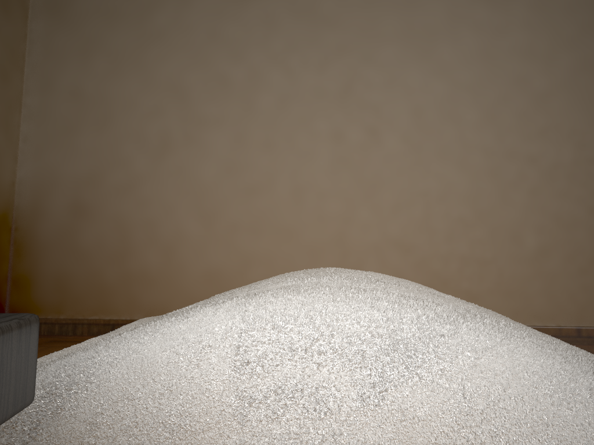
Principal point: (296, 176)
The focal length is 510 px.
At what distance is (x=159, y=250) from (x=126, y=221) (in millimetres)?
285

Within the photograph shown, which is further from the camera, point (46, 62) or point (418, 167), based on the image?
point (46, 62)

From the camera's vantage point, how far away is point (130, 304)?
3125 millimetres

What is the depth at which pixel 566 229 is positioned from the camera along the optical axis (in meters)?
2.97

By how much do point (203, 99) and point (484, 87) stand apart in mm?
1743

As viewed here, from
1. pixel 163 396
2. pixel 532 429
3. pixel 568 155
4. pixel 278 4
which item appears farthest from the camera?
pixel 278 4

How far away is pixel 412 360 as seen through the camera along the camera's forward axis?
1.16ft

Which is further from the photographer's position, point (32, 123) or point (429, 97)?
point (32, 123)

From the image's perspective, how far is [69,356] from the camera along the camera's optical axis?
1.40 feet

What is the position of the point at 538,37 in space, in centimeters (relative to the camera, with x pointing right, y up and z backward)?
(147, 85, -313)

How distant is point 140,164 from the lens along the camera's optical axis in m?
3.24

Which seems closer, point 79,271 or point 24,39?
point 79,271

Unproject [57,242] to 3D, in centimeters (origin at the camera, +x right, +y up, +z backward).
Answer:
(-151, -42, -322)

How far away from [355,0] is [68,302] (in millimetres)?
2610

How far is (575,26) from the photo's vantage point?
312 cm

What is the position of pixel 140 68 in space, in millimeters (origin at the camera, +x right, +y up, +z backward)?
(-1014, 704, -3323)

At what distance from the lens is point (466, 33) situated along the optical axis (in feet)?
10.4

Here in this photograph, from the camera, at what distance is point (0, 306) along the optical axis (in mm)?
3133

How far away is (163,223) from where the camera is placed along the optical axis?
10.4ft

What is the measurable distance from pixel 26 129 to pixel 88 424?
3.41 metres

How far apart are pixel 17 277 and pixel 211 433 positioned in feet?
11.0

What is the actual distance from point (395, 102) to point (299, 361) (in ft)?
9.56

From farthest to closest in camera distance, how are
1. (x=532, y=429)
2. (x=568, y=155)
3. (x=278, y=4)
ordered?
(x=278, y=4) → (x=568, y=155) → (x=532, y=429)
